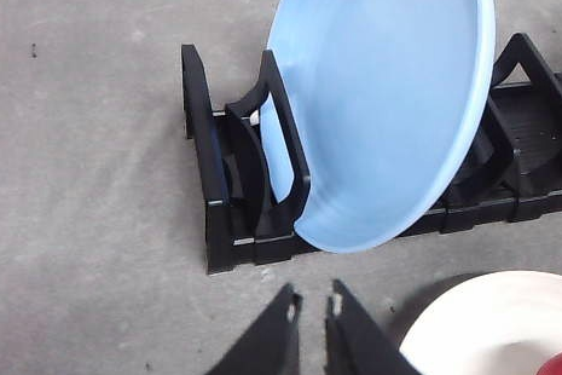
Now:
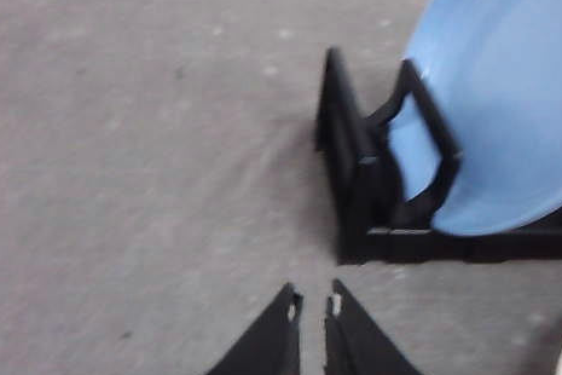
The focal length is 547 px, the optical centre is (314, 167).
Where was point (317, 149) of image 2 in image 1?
[188, 137]
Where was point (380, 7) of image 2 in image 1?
out of view
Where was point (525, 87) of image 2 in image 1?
[375, 91]
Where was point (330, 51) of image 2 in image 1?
[181, 51]
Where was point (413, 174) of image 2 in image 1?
[280, 174]
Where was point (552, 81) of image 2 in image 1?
[397, 93]
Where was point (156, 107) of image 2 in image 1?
[10, 102]
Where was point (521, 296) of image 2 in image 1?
[378, 282]
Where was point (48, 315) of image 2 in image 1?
out of view
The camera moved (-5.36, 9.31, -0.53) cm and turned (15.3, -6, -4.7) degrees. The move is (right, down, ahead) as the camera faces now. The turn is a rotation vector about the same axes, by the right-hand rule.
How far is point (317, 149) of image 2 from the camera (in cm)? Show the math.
In image 1: (188, 137)
Lens distortion: small
Corrected for the turn = (188, 137) rotated by (-15.3, 6, 4.7) degrees = (242, 276)
Shift in y = 276 − 149 = 127 px
Pixels from centre = 276 − 167 = 109 px
Depth = (focal length × move down − pixels from centre × move ahead) ÷ shift = (547 × 9.31 − 109 × (-0.53)) ÷ 127 = (5092.57 − (-57.77)) ÷ 127 = 5150.34 ÷ 127 = 40.6 cm
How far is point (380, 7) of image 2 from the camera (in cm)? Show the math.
In image 1: out of view, so can't triangulate
Estimated depth ≈ 62.3 cm
